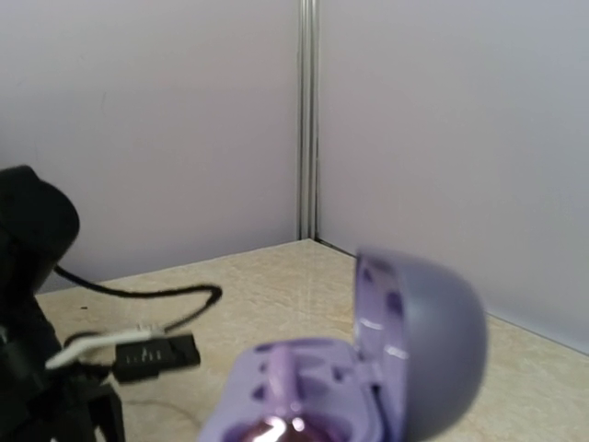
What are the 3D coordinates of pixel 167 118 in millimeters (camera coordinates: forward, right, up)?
(806, -217, 182)

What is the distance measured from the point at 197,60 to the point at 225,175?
0.732ft

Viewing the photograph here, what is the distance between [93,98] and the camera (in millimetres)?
723

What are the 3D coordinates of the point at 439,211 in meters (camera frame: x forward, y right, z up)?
(0.738, 0.241, 0.016)

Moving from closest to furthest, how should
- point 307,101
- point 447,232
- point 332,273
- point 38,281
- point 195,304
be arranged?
point 38,281, point 195,304, point 447,232, point 332,273, point 307,101

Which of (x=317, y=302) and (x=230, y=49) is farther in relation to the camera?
(x=230, y=49)

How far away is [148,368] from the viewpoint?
0.279 metres

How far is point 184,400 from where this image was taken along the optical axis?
18.04 inches

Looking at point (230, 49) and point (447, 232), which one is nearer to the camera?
point (447, 232)

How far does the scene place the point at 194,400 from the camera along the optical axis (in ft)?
1.510

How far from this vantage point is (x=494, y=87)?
62.1 cm

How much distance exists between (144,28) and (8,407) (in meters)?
0.670

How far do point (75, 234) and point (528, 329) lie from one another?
24.03 inches

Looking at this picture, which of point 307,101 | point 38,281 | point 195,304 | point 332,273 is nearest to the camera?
point 38,281

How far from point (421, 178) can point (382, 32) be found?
264mm

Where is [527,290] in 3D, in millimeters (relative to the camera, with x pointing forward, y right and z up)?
(622, 339, -99)

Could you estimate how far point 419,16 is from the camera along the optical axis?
0.708m

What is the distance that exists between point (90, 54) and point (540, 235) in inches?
28.88

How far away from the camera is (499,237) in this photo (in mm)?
652

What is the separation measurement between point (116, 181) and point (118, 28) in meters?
0.259

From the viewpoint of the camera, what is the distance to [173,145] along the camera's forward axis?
825 mm

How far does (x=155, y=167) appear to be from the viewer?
814 millimetres

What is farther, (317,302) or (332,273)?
(332,273)
